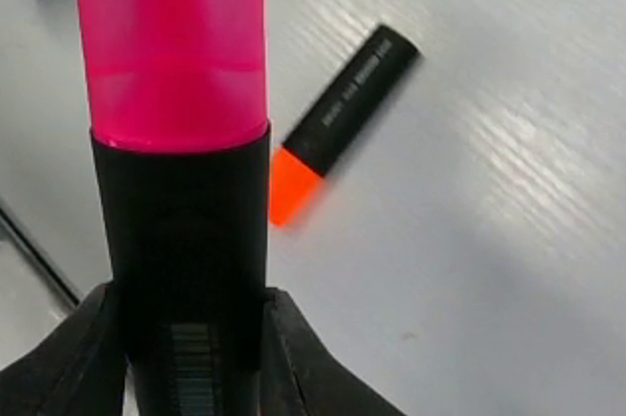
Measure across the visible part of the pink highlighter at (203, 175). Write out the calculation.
Actual size ≈ 2.6 cm
Edges: (98, 179), (266, 174)
Size in pixels = sqrt((266 - 98)^2 + (179 - 174)^2) = 168 px
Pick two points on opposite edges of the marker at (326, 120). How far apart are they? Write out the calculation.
Actual size ≈ 2.5 cm
Edges: (311, 109), (353, 142)
Size in pixels = sqrt((353 - 311)^2 + (142 - 109)^2) = 53 px
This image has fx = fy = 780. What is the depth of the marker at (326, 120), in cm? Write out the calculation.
Distance = focal length * actual size / size in pixels = 780 * 2.5 / 53 = 36.8 cm
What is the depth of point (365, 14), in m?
0.370
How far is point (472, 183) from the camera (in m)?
0.340
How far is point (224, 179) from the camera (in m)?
0.117
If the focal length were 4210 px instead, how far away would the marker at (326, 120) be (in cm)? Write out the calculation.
Distance = focal length * actual size / size in pixels = 4210 * 2.5 / 53 = 198.6 cm
